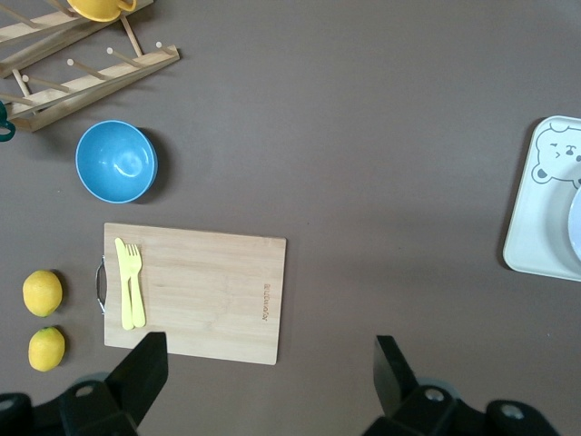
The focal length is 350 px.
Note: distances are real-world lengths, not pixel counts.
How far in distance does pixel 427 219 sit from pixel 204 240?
1.295ft

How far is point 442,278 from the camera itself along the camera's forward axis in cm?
62.9

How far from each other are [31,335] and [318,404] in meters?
0.577

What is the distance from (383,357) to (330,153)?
505 mm

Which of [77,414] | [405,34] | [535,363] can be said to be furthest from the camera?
[535,363]

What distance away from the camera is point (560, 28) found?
56.2 cm

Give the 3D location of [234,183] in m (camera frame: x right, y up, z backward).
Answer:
(-0.104, 0.069, -0.623)

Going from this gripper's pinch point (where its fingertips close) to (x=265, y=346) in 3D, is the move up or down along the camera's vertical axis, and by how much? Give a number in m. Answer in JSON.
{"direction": "down", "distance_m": 0.169}

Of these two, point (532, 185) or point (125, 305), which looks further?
point (125, 305)

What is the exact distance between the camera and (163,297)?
2.120 feet

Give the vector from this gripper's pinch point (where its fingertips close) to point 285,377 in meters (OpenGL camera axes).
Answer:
(-0.005, -0.234, -0.505)

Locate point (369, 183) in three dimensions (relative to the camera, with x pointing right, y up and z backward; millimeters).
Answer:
(133, 66, -612)

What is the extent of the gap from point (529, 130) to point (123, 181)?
2.304 ft

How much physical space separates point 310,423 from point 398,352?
64.7cm

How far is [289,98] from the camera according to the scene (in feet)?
1.962

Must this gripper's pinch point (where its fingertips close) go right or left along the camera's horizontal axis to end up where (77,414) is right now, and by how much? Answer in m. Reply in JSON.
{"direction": "left", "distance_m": 0.049}

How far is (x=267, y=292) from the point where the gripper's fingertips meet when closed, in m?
0.478

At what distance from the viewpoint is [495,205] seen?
0.607 metres

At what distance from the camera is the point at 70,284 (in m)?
0.665

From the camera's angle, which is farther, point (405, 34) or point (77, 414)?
point (405, 34)

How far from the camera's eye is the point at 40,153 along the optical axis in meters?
0.634

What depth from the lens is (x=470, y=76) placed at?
1.901ft

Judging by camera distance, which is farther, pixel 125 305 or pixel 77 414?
pixel 125 305

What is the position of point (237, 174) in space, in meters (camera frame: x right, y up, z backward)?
(-0.098, 0.083, -0.621)

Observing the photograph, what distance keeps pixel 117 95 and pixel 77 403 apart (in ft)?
2.068

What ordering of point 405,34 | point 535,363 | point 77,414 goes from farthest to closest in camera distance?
point 535,363 → point 405,34 → point 77,414

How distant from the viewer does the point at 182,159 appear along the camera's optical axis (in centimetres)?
62.2
